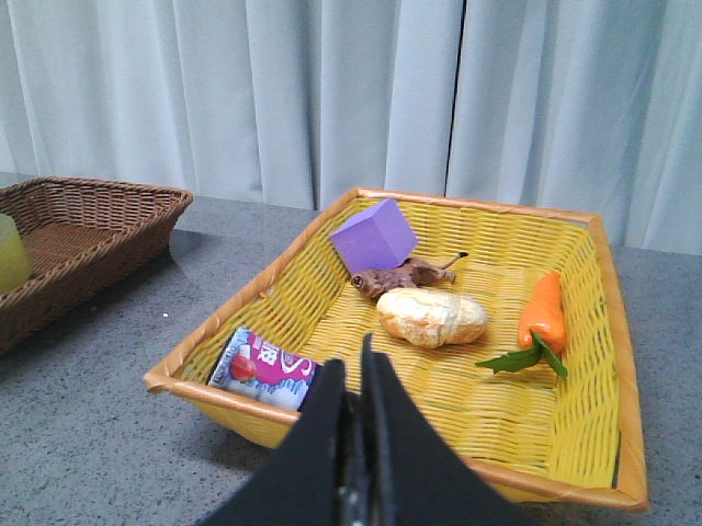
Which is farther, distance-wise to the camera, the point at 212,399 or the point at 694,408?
the point at 694,408

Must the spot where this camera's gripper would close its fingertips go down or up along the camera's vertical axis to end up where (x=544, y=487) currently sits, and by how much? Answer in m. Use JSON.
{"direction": "down", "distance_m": 0.088}

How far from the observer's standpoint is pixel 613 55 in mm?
634

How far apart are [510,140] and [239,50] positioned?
392 millimetres

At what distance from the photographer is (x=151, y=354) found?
47.8 centimetres

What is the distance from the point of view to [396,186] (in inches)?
30.58

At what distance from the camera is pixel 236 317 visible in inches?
16.92

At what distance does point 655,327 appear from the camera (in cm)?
54.1

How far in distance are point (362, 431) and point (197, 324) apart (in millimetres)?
450

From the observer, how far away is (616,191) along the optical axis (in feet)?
2.309

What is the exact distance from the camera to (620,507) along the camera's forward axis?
0.267 m

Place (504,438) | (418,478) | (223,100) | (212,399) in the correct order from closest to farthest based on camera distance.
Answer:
(418,478)
(212,399)
(504,438)
(223,100)

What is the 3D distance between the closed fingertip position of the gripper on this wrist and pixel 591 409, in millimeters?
297

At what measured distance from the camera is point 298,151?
0.793 metres

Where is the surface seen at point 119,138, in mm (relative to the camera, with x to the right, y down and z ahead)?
(-374, -183, 890)

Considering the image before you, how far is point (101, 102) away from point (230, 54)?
25.3cm

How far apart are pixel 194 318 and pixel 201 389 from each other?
21.7 cm

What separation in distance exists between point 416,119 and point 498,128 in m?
0.108

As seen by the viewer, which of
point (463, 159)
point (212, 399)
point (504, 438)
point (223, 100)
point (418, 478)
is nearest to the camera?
point (418, 478)

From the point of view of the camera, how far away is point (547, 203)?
0.723 metres

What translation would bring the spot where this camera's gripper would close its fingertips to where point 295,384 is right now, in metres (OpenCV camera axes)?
(-0.037, 0.056, 0.237)

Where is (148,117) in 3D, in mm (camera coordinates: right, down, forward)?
(-314, -209, 857)

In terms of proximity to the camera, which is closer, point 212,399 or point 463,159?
point 212,399

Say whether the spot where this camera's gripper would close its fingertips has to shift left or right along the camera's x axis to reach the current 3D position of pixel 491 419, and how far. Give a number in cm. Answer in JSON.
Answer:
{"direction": "right", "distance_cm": 10.3}

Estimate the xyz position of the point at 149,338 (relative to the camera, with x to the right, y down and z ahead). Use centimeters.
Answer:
(-18.3, 8.1, 50.1)

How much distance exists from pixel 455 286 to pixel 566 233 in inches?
5.43

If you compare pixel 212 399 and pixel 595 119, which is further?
pixel 595 119
